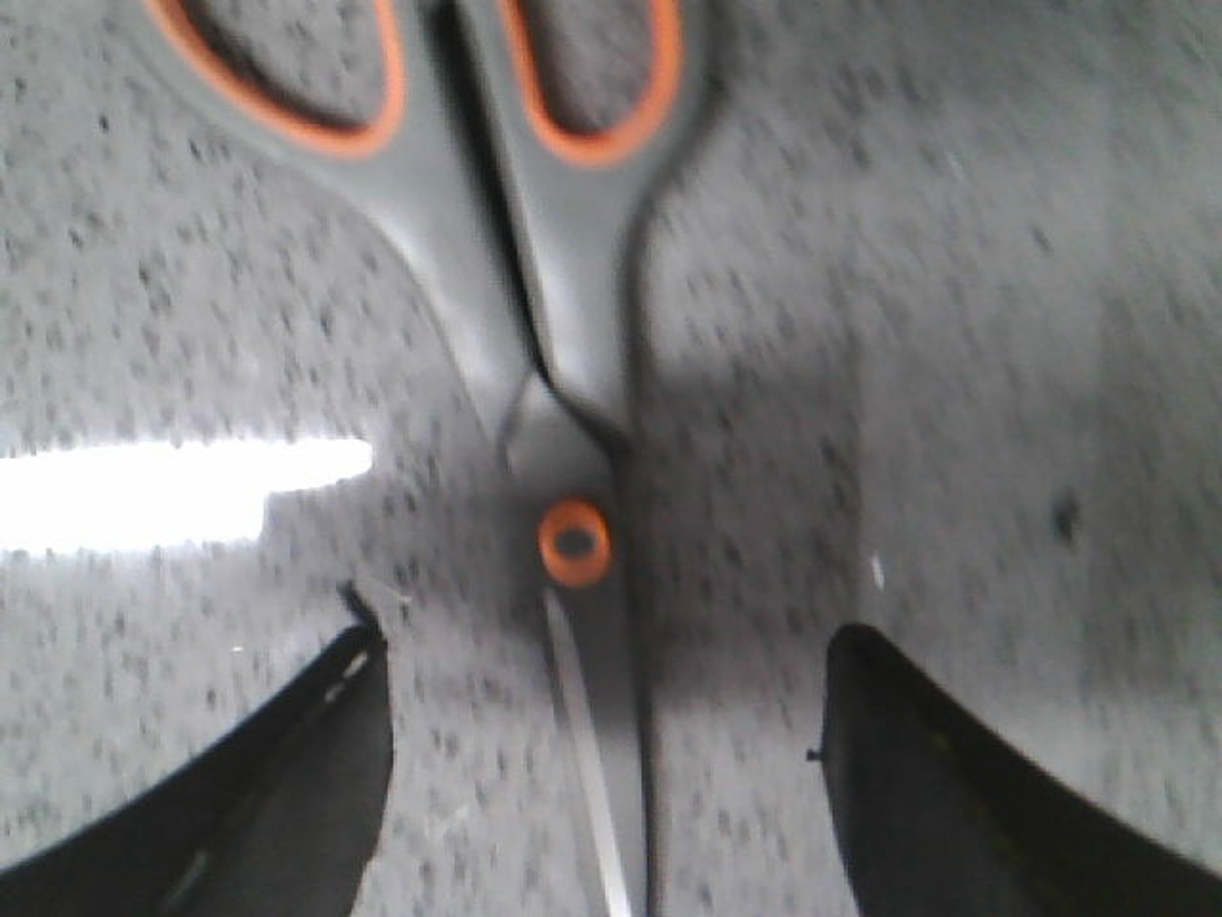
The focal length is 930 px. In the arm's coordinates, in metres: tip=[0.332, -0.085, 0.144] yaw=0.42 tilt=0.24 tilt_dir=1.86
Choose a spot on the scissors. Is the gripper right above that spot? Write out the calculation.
Scissors: pixel (527, 300)
Spot straight below the gripper: (615, 616)
Offset right in the image ≈ -0.012 m
Offset up in the image ≈ 0.050 m
Image right, in the arm's axes = (cos(yaw), sin(yaw)) = (cos(0.42), sin(0.42)) = (0.913, 0.408)
Image up, in the arm's axes = (-sin(yaw), cos(yaw)) = (-0.408, 0.913)
Move = offset right × image right + offset up × image up = -0.012 × (0.913, 0.408) + 0.050 × (-0.408, 0.913) = (-0.031, 0.041) m
Goal = tip + move = (0.332, -0.085) + (-0.031, 0.041) = (0.301, -0.044) m
Length of the move = √((-0.031)² + 0.041²) = 0.051 m
Lined up (within 0.02 m)? 0.051 ≥ 0.02, so no
